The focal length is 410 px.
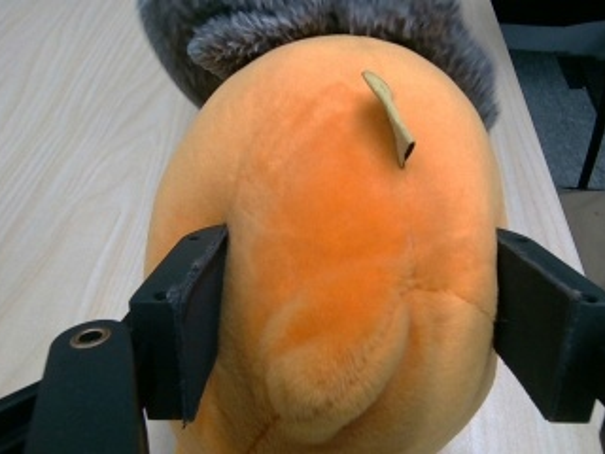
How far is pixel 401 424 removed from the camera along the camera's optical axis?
0.247ft

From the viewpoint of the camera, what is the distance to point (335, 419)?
7.3cm

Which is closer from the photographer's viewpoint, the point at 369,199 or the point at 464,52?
the point at 369,199

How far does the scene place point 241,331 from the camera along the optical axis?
0.084 meters

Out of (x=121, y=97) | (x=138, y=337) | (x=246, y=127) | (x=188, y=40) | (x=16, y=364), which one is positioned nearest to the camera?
(x=138, y=337)

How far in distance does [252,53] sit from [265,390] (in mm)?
85

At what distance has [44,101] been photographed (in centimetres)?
29.8

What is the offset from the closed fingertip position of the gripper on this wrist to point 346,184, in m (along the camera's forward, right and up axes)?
(-0.034, -0.005, 0.016)

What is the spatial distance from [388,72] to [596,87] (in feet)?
4.763

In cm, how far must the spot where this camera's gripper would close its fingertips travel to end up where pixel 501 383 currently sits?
9.2

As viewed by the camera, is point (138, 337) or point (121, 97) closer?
point (138, 337)

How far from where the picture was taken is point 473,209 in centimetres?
8.0

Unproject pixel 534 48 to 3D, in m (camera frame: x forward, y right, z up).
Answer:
(1.284, 0.744, 0.574)

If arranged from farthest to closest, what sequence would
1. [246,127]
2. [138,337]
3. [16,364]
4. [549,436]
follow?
[16,364]
[549,436]
[246,127]
[138,337]

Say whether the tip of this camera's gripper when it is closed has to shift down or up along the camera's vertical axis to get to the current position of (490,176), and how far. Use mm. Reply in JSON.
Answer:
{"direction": "up", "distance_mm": 18}

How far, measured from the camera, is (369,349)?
7.3 cm

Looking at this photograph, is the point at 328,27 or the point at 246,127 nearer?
the point at 246,127

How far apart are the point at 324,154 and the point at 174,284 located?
3.7 cm

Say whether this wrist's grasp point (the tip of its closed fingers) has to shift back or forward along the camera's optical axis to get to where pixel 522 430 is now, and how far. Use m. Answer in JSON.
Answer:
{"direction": "forward", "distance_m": 0.031}

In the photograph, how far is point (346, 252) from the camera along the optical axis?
78mm

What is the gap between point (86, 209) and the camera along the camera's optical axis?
0.230 metres

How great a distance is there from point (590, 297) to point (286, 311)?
5.2 cm

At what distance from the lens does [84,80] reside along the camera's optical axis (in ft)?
1.012

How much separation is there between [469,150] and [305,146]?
34 mm

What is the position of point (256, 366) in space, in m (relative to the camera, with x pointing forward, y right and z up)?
(0.081, -0.009, -0.027)

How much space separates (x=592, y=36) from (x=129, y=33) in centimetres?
140.3

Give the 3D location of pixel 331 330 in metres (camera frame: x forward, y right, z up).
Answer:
(0.075, 0.005, -0.019)
